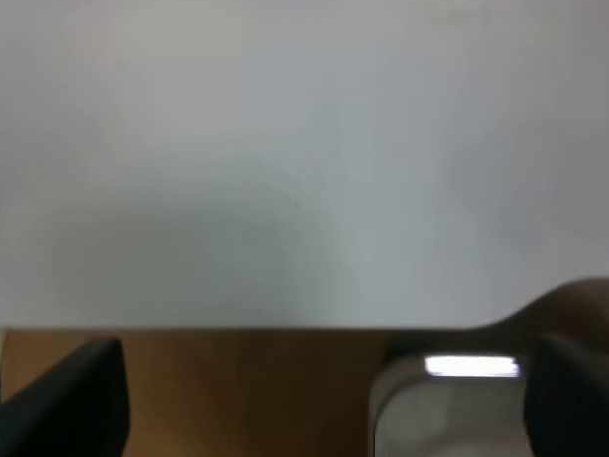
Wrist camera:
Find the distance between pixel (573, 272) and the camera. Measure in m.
Roughly 0.299 meters
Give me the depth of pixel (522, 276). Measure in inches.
Roughly 11.9 inches
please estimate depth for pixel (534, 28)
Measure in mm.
Roughly 300 millimeters
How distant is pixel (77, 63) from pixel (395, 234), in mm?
Roughly 187 millimeters
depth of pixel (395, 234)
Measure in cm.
Roughly 30.7 centimeters
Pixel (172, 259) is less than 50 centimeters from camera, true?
Yes
